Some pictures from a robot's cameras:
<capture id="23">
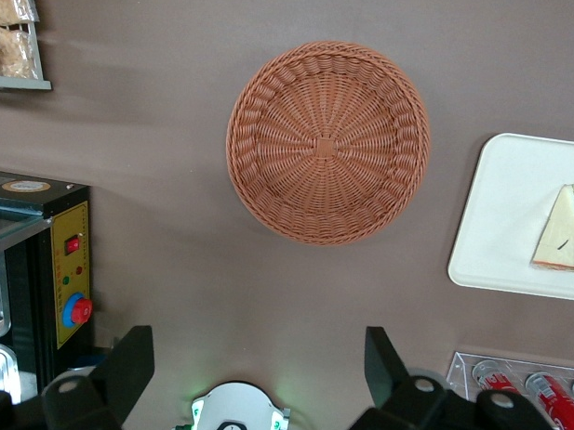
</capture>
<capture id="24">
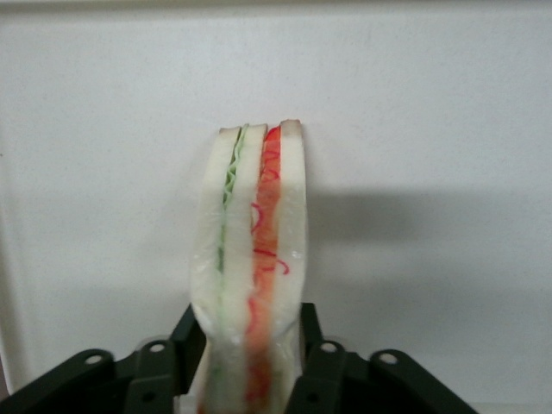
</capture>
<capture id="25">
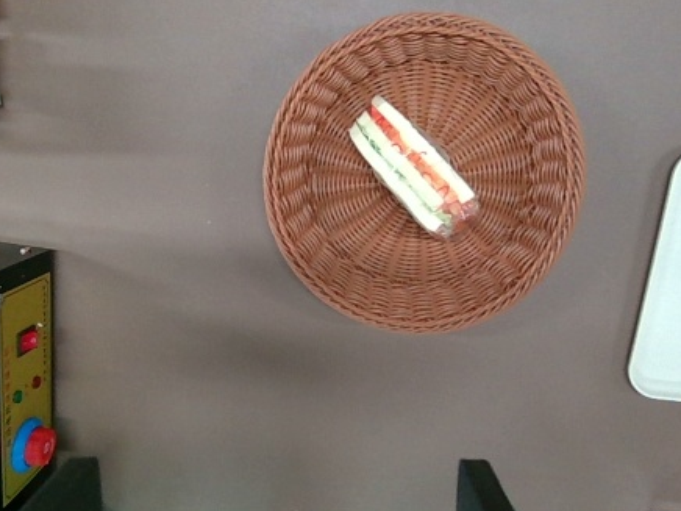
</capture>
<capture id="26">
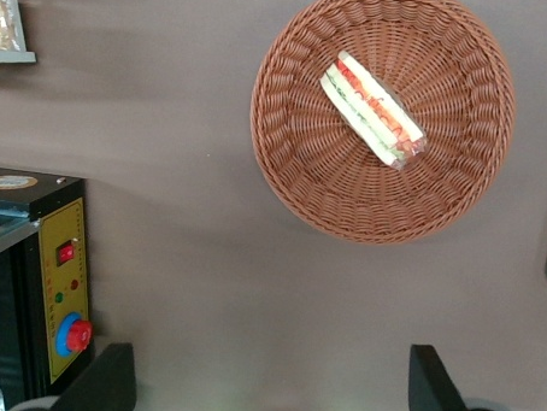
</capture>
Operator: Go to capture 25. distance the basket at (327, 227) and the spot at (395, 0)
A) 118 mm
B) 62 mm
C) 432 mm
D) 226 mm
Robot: D
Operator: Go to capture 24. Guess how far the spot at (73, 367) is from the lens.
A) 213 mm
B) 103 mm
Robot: B
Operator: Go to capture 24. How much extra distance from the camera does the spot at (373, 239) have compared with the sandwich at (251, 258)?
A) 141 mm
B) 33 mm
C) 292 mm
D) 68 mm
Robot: D
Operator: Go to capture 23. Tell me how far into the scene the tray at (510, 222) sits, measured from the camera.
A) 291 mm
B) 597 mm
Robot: B
